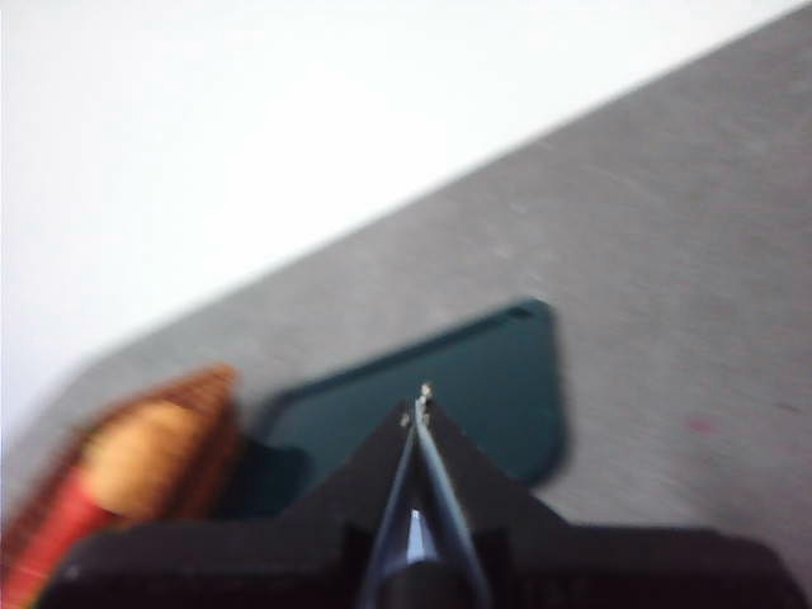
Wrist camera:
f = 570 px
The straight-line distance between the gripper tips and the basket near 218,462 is 0.329 m.
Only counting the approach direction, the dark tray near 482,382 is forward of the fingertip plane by 0.213 m.
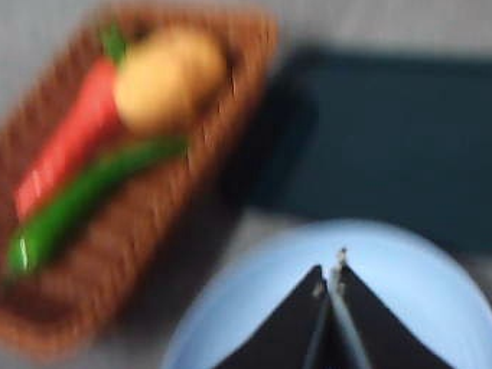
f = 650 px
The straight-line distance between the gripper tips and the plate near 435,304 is 0.263 m.
